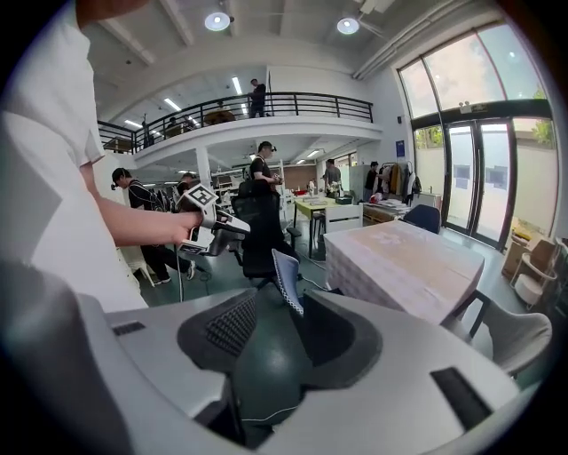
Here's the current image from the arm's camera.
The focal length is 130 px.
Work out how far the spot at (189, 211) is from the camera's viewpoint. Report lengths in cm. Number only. 28.8
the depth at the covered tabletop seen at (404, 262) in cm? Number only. 43.6
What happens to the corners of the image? They darken to black
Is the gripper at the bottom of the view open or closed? Open
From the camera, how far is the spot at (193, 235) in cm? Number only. 26.6
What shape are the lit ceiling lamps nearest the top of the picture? Round
